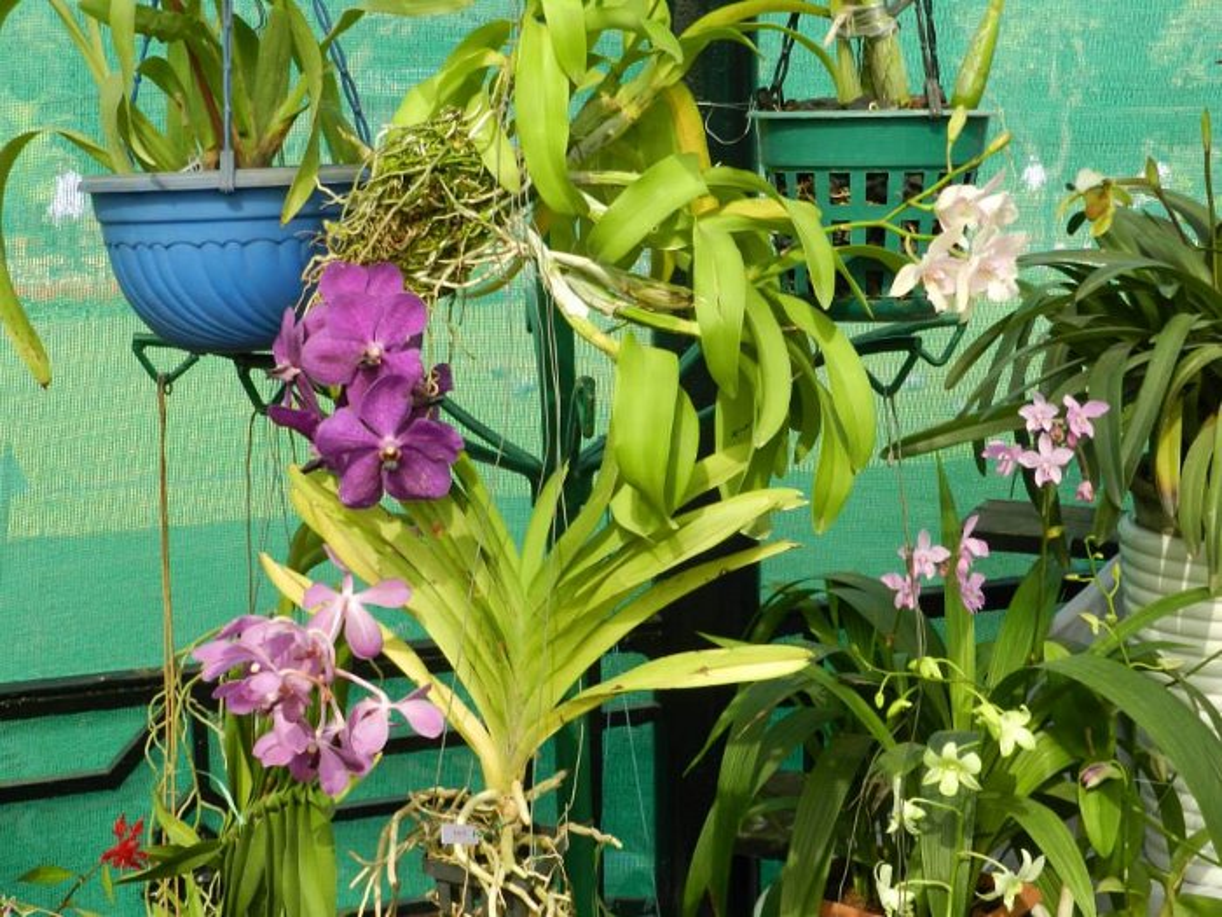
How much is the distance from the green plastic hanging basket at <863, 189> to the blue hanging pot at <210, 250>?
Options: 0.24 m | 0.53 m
0.53 m

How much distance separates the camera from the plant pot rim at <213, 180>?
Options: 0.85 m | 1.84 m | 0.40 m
1.84 m

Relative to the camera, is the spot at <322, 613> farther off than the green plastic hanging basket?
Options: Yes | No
No

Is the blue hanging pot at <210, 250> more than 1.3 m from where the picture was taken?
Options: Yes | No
Yes

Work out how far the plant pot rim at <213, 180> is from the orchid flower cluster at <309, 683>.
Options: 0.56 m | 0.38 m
0.38 m

